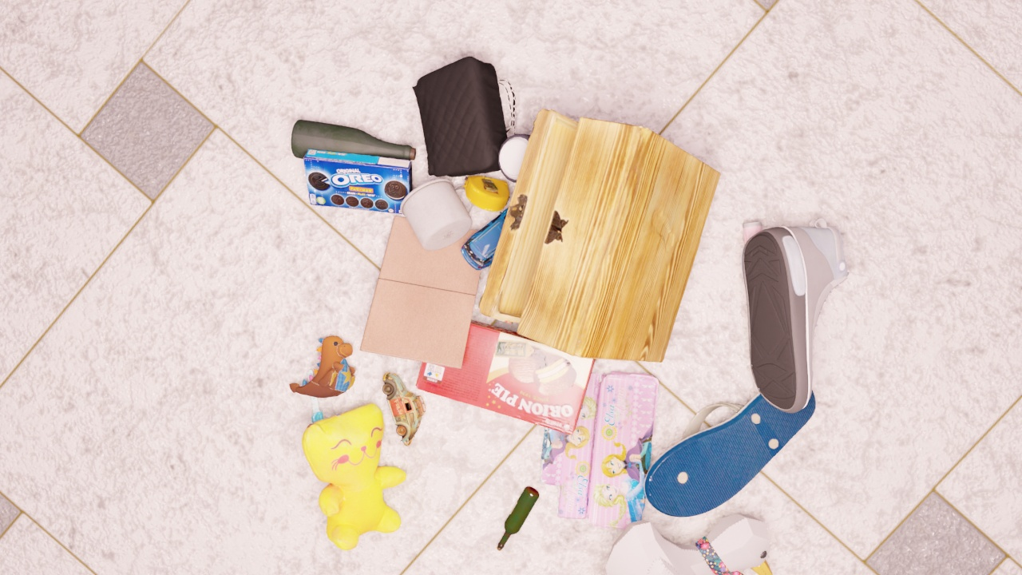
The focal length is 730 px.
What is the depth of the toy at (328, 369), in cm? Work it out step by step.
Edge pixels: (290, 384), (353, 384)
True size parallel to the image plane: about 9.3 cm
Size in pixels = 353 - 290 = 63 px
Distance = focal length * true size / size in pixels = 730 * 9.3 / 63 = 107.8 cm
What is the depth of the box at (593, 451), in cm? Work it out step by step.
Edge pixels: (606, 373), (605, 527)
True size parallel to the image plane: about 22.7 cm
Size in pixels = sqrt((606 - 605)^2 + (527 - 373)^2) = 154 px
Distance = focal length * true size / size in pixels = 730 * 22.7 / 154 = 107.6 cm
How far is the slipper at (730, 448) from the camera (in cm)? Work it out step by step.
Edge pixels: (648, 502), (816, 401)
True size parallel to the image plane: about 28.2 cm
Size in pixels = sqrt((816 - 648)^2 + (502 - 401)^2) = 196 px
Distance = focal length * true size / size in pixels = 730 * 28.2 / 196 = 105.0 cm
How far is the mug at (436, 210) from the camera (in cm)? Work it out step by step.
Edge pixels: (420, 185), (454, 243)
True size parallel to the image plane: about 9.6 cm
Size in pixels = sqrt((454 - 420)^2 + (243 - 185)^2) = 67 px
Distance = focal length * true size / size in pixels = 730 * 9.6 / 67 = 104.6 cm
